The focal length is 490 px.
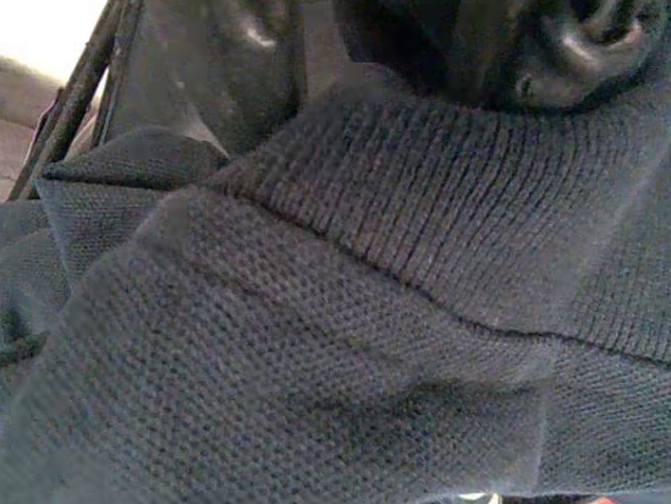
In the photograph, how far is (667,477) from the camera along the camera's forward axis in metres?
0.08

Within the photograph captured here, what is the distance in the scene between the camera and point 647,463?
7.8cm

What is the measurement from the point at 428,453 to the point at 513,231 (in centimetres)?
3.0

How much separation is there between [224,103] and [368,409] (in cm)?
4.5

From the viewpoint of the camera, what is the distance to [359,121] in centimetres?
5.6

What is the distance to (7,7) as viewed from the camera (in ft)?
2.23

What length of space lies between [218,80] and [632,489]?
9.1 centimetres

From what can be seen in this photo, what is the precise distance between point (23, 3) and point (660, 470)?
2.845 ft

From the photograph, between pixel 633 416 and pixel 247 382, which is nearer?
pixel 247 382

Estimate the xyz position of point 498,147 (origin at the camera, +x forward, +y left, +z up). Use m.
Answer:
(0.054, -0.019, 0.012)

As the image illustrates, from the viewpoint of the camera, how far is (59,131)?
1.010ft

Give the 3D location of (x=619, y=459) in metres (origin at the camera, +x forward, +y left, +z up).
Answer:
(0.078, -0.047, -0.034)

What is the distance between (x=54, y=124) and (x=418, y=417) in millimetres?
333

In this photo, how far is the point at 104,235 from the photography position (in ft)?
0.31

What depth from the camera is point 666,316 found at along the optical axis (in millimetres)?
74

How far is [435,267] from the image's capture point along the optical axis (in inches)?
2.26

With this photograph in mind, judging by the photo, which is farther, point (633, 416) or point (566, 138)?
point (633, 416)

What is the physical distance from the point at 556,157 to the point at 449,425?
0.04 metres

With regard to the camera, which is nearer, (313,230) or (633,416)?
(313,230)

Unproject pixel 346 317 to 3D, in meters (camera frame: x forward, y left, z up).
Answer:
(0.057, -0.001, -0.008)

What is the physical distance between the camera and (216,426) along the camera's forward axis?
5.6 centimetres
